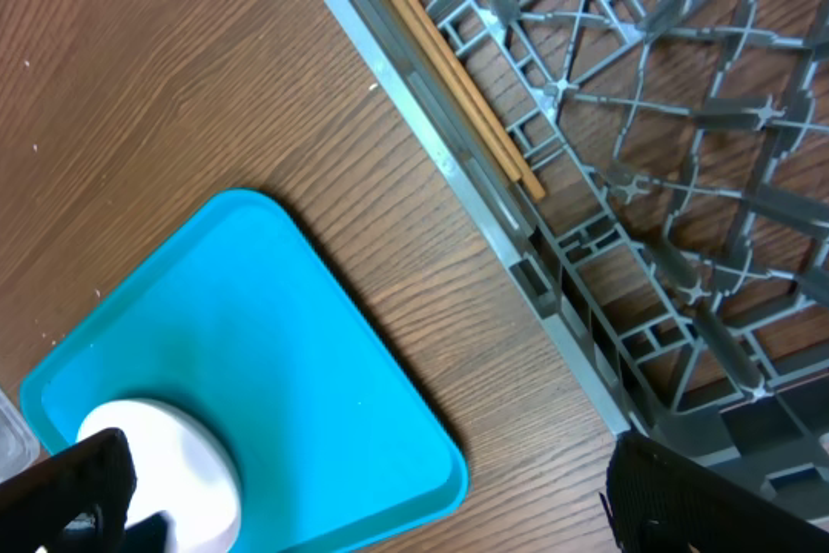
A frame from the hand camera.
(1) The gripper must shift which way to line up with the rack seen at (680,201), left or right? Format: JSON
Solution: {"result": "right"}
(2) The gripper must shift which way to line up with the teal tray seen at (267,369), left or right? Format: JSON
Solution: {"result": "left"}
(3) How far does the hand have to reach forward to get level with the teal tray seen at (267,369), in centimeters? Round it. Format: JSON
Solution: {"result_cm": 28}
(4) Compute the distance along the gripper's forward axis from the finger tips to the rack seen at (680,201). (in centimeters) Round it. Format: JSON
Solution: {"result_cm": 20}
